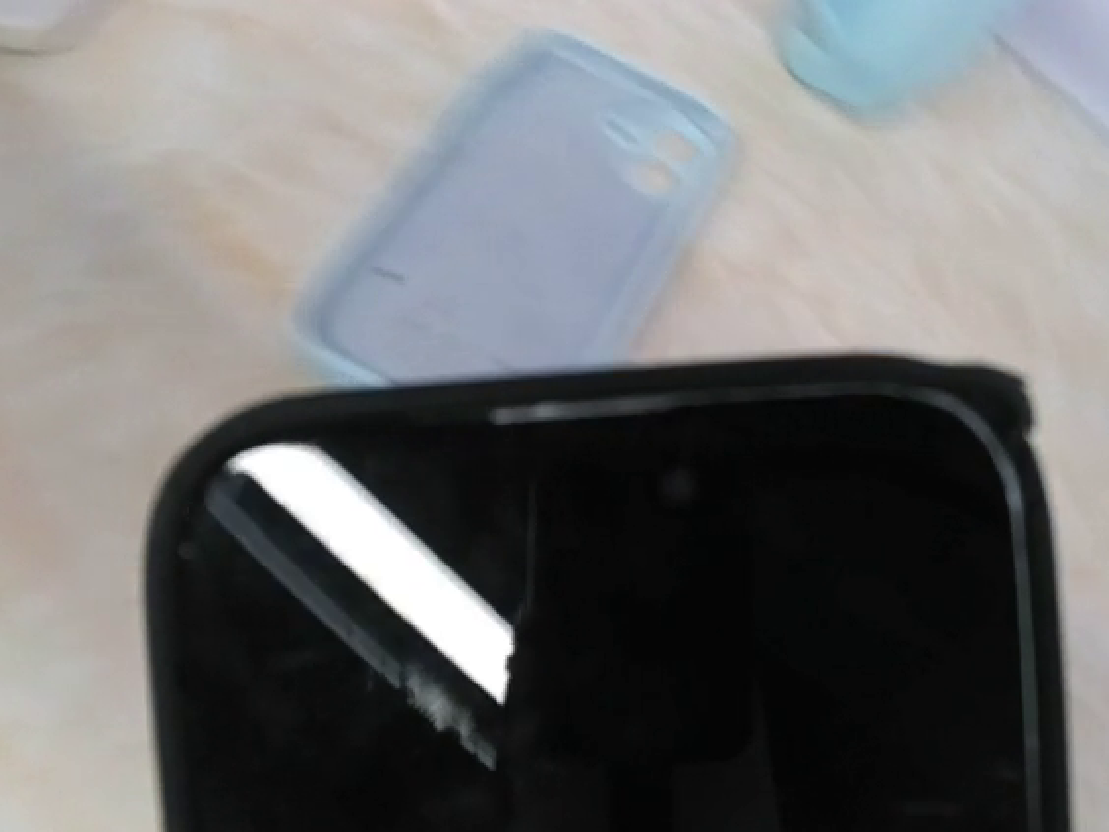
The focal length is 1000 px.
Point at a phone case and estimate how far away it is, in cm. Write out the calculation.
Location: (522, 246)
Edges: (415, 160), (634, 333)
Span in the image = sqrt((634 - 415)**2 + (333 - 160)**2) = 279 px
Real span ~ 8.2 cm
Distance from the camera = focal length * real span / span in the image = 1000 * 8.2 / 279 = 29.4 cm
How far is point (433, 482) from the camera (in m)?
0.077
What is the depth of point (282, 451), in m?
0.077
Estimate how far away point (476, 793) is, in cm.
7.6
